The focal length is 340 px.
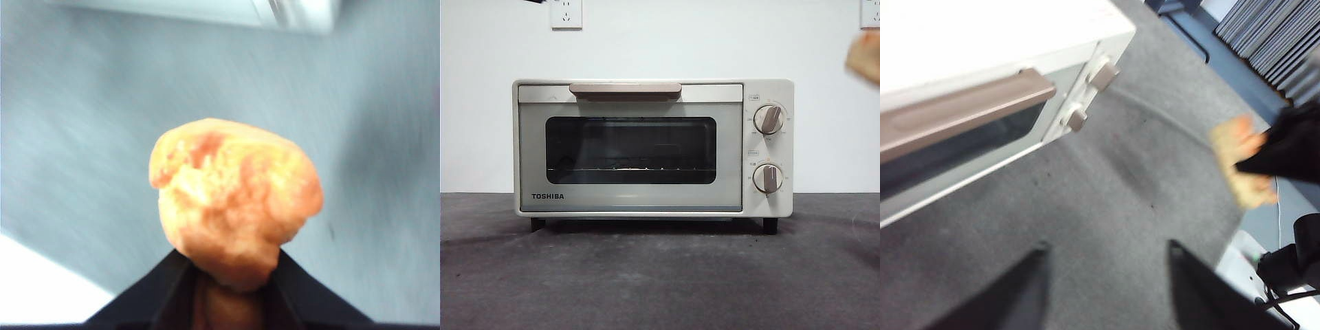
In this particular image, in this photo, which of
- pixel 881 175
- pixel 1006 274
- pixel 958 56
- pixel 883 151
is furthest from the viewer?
pixel 881 175

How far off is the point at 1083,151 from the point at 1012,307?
1.419 ft

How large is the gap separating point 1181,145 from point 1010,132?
38.1 cm

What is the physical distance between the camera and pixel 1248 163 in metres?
0.330

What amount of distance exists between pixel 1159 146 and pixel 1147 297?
0.275m

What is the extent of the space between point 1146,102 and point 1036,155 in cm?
28.8

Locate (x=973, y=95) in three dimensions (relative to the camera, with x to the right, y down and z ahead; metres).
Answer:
(-0.080, -0.044, 0.219)

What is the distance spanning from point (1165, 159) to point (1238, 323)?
0.534 metres

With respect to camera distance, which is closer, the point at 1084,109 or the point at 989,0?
the point at 989,0

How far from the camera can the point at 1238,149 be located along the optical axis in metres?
0.338

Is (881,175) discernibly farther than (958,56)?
Yes

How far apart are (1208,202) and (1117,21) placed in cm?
36.2

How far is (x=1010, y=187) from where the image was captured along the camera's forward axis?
42.0cm

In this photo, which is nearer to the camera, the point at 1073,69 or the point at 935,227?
the point at 1073,69

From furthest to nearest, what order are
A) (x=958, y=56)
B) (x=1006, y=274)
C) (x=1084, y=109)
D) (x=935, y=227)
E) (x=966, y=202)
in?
(x=1084, y=109) → (x=966, y=202) → (x=935, y=227) → (x=958, y=56) → (x=1006, y=274)

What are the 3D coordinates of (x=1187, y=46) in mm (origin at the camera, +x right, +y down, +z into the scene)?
(229, -313, 901)

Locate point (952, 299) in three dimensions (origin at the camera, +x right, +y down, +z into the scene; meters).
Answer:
(-0.138, 0.126, 0.323)

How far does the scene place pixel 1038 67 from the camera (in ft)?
0.890

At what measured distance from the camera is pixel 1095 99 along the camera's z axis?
0.598 meters

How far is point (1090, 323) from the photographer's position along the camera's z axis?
1.215 feet

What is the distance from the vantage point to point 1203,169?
0.630m

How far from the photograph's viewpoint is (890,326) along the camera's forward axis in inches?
11.44

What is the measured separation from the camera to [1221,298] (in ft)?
0.258
